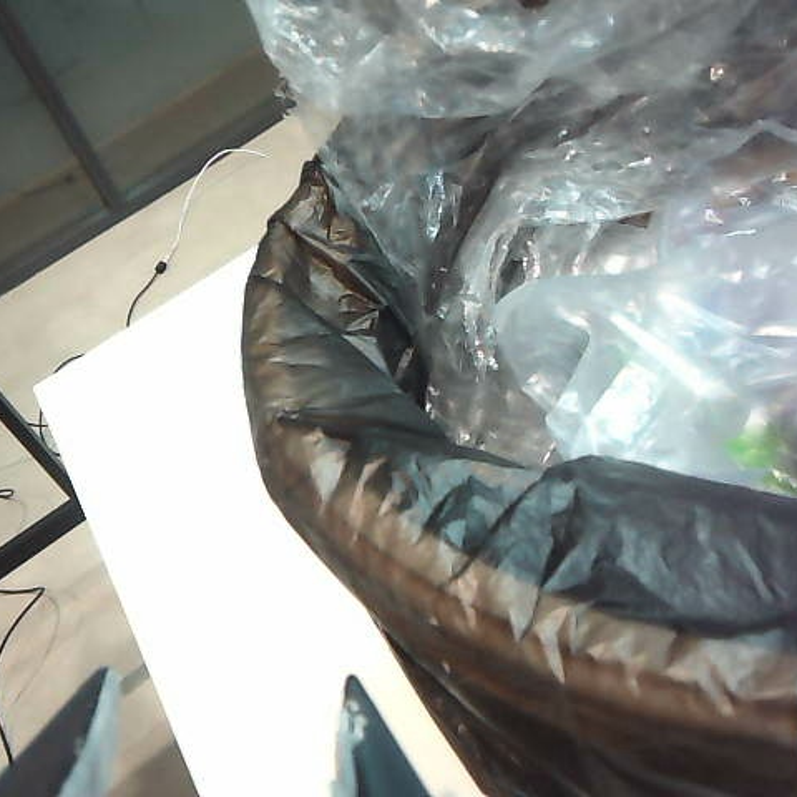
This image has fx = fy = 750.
gripper lateral delta to the wrinkled black garbage bag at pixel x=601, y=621 = 51 millimetres right.
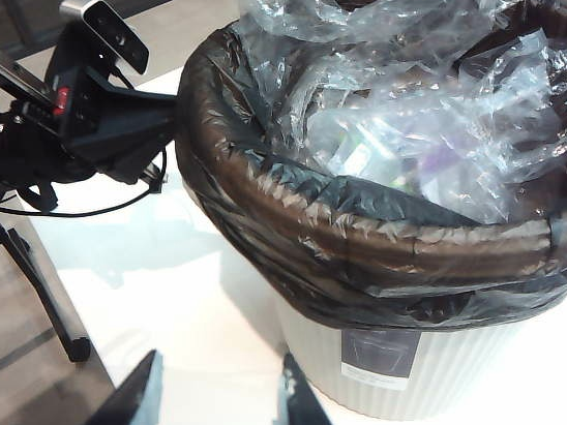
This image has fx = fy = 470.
gripper lateral delta to the wrinkled black garbage bag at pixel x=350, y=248 = 42 millimetres right.
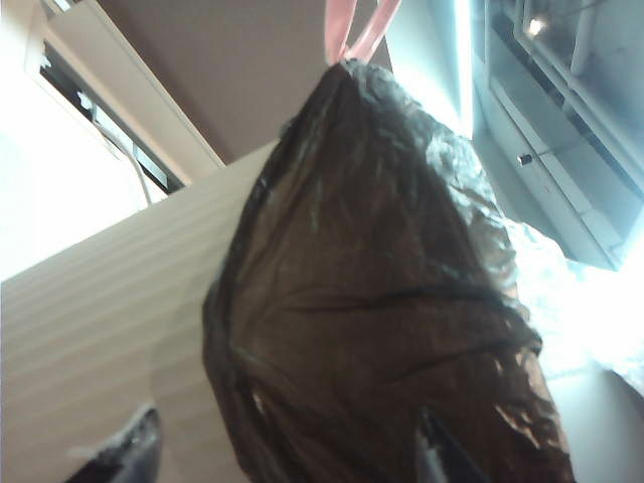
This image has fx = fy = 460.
gripper lateral delta to the black garbage bag at pixel x=363, y=311 = 18 millimetres right.
